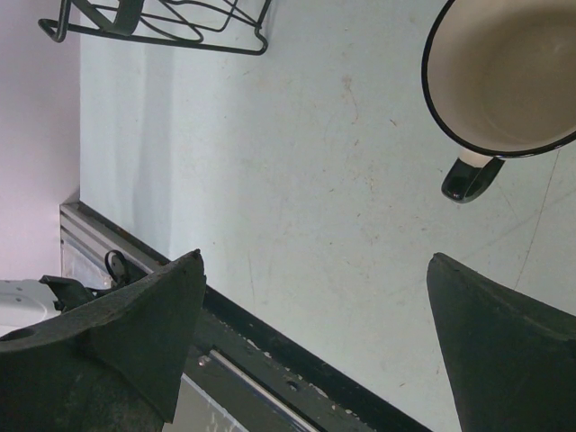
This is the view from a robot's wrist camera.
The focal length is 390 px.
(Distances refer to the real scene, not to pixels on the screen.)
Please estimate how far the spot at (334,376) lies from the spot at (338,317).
It's about 69 millimetres.
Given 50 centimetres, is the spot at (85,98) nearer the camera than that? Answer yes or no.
no
